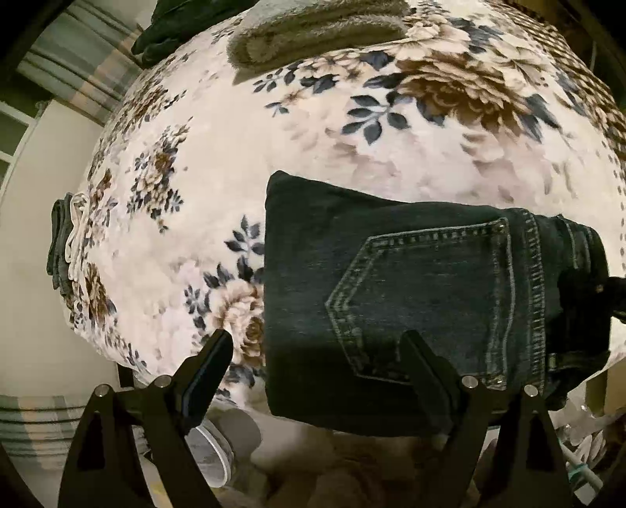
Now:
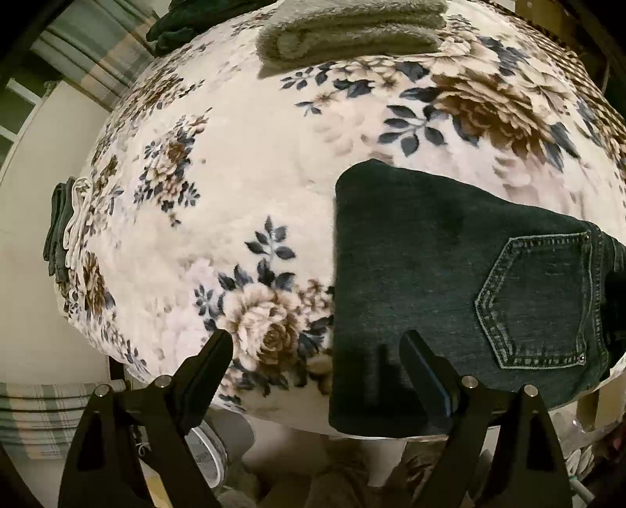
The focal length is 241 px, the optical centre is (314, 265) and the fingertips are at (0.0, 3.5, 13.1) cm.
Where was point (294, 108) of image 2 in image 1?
[265, 110]
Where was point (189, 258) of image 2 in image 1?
[179, 261]
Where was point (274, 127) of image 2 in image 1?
[247, 130]
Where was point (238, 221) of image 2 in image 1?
[220, 221]
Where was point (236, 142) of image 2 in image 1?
[214, 147]
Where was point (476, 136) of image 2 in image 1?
[442, 116]
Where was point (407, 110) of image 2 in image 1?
[370, 99]
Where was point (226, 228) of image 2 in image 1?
[211, 229]
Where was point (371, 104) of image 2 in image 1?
[335, 97]
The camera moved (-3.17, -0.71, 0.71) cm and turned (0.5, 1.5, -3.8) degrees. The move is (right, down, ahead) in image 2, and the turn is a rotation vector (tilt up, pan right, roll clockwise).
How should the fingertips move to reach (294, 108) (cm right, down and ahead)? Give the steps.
Same point in image 1: (265, 110)
Lens distortion: too large to triangulate
Estimated depth: about 24.7 cm
Right of the camera: about -2.3 cm
Down from the camera: about -19.1 cm
Offset = (right, down, depth) - fingertips = (-2.3, -19.1, 24.7) - (0.0, 3.5, 13.1) = (-2.3, -22.6, 11.6) cm
Between the fingers? no
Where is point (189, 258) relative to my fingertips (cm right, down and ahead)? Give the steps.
Same point in image 1: (179, 261)
Lens distortion: too large to triangulate
Estimated depth: about 26.8 cm
Right of the camera: about -15.3 cm
Down from the camera: about -0.9 cm
Offset = (right, down, depth) - fingertips = (-15.3, -0.9, 26.8) - (0.0, 3.5, 13.1) = (-15.3, -4.4, 13.7) cm
Between the fingers? no
